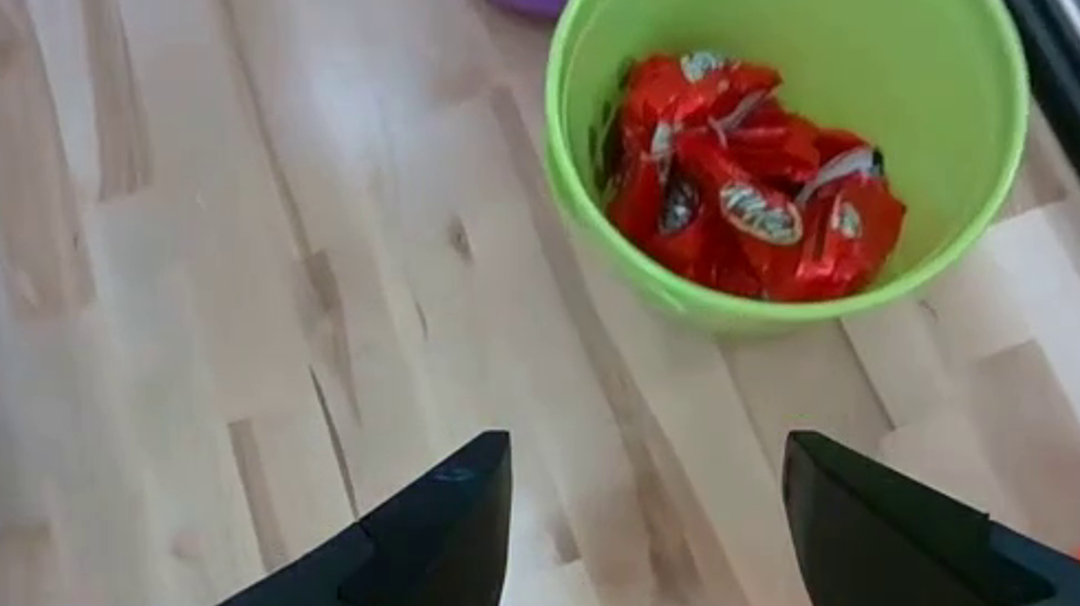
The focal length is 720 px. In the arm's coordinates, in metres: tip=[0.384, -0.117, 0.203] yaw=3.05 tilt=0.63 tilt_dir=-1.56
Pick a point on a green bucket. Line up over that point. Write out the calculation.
Green bucket: pixel (781, 120)
Where the gripper would land: (662, 521)
Error right in the image ≈ 0.053 m
Error up in the image ≈ 0.158 m
Image right, in the arm's axes = (cos(yaw), sin(yaw)) = (cos(3.05), sin(3.05)) = (-0.996, 0.091)
Image up, in the arm's axes = (-sin(yaw), cos(yaw)) = (-0.091, -0.996)
Move = error right * image right + error up * image up = 0.053 * (-0.996, 0.091) + 0.158 * (-0.091, -0.996) = (-0.067, -0.153) m
Goal = tip + move = (0.384, -0.117) + (-0.067, -0.153) = (0.317, -0.270) m
Distance to move = sqrt((-0.067)^2 + (-0.153)^2) = 0.167 m
Lined up before the move (within 0.02 m)? 0.167 >= 0.02, so no
